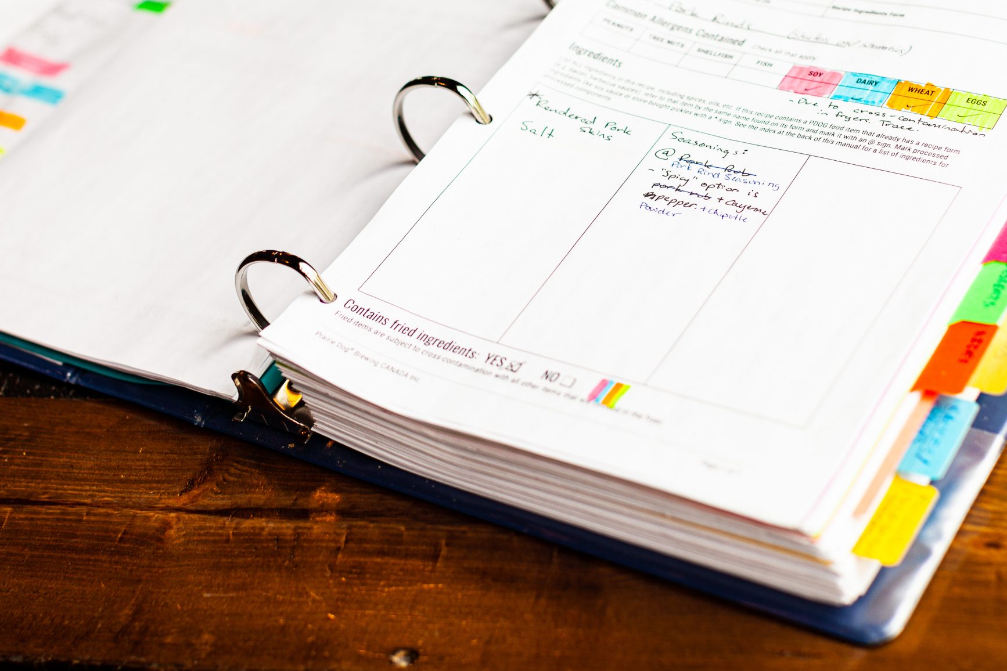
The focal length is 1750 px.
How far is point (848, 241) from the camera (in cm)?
59.2
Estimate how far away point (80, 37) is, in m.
0.842
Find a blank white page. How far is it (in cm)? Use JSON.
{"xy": [215, 153], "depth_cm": 73.5}
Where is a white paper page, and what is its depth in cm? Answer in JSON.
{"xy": [700, 224], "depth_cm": 61.3}
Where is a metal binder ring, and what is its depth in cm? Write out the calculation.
Position in the image: (279, 260)
Edges: (234, 287), (320, 275)
Size in pixels = √((320 − 234)² + (287 − 275)²) = 87 px
True size ≈ 3.1 cm
Distance = focal length × true size / size in pixels = 1750 × 3.1 / 87 = 62.4 cm
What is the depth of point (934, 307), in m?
0.565
